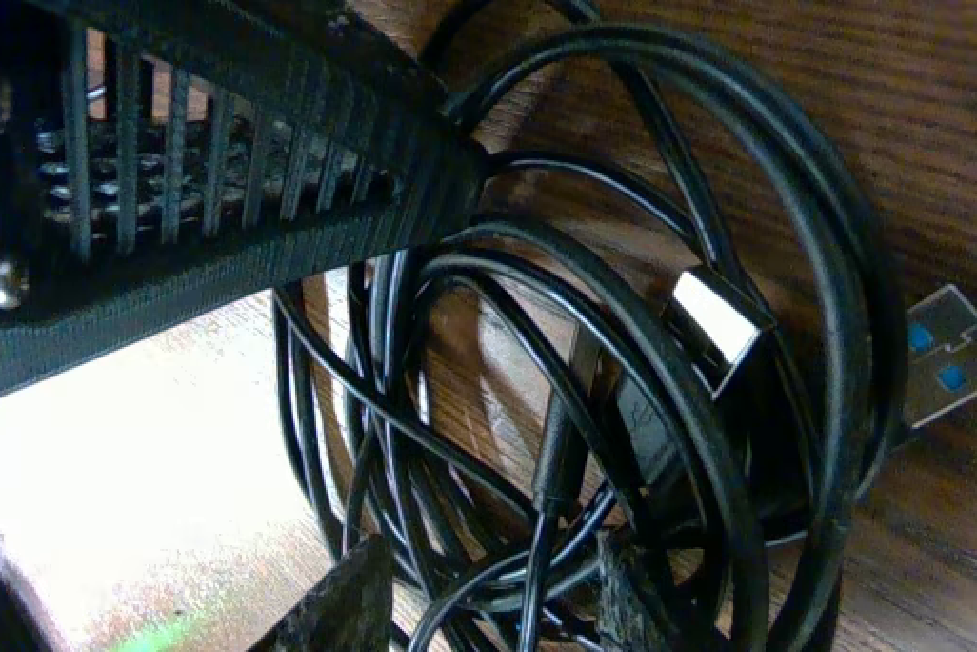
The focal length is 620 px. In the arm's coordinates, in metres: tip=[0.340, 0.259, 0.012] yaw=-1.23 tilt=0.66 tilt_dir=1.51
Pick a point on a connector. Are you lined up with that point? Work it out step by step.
Connector: at (962, 361)
Where the gripper would land, going straight down: (550, 531)
Offset right in the image ≈ 0.053 m
Offset up in the image ≈ 0.036 m
Image right, in the arm's axes = (cos(yaw), sin(yaw)) = (cos(-1.23), sin(-1.23)) = (0.334, -0.942)
Image up, in the arm's axes = (-sin(yaw), cos(yaw)) = (0.942, 0.334)
Move = offset right × image right + offset up × image up = 0.053 × (0.334, -0.942) + 0.036 × (0.942, 0.334) = (0.052, -0.038) m
New position = tip + move = (0.340, 0.259) + (0.052, -0.038) = (0.392, 0.221) m
Length of the move = √(0.052² + (-0.038)²) = 0.064 m
Lined up (within 0.02 m)? 0.064 ≥ 0.02, so no
